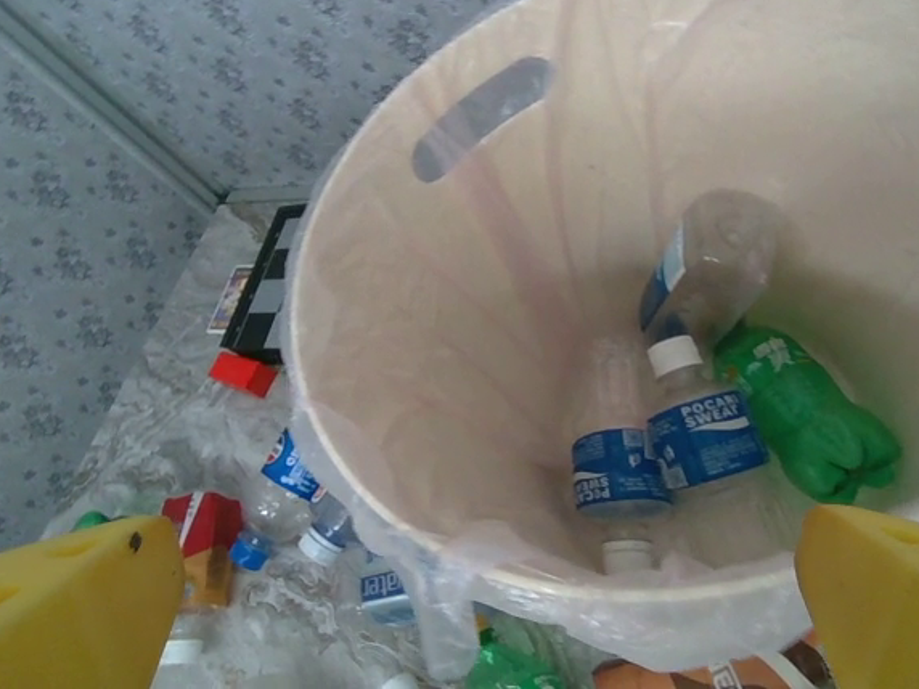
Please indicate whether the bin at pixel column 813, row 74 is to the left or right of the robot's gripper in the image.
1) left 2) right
2) right
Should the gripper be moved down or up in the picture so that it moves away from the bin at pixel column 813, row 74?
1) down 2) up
1) down
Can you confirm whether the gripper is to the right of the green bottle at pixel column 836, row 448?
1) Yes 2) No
2) No
